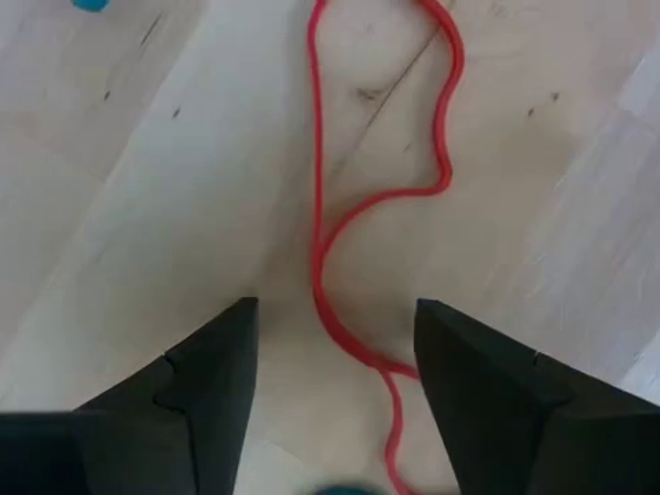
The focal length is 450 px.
Is distance camera to the spot at (90, 156) smaller than 4cm?
nope
Is distance camera to the spot at (360, 103) smaller than 7cm?
nope
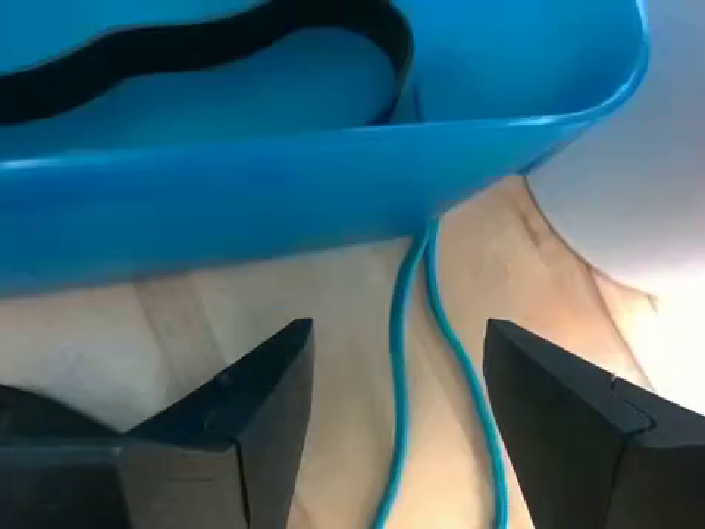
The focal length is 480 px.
Is distance camera to the spot at (387, 190) smaller than 19cm?
yep
Is distance camera to the spot at (435, 468) smaller than 7cm?
nope
